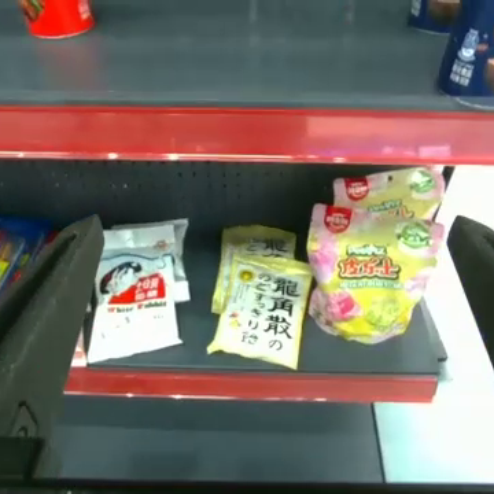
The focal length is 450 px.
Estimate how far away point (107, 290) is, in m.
0.702
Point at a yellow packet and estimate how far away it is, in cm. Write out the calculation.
Pixel: (269, 286)
Endpoints: (227, 302), (304, 316)
Apparent size = sqrt((304 - 227)^2 + (316 - 302)^2) = 78 px
Physical size ≈ 11.9 cm
Distance from the camera = focal length * physical size / apparent size = 450 * 11.9 / 78 = 68.7 cm
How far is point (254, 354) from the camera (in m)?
0.653
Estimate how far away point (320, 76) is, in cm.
37.3
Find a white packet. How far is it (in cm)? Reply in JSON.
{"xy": [135, 328], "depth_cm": 67.5}
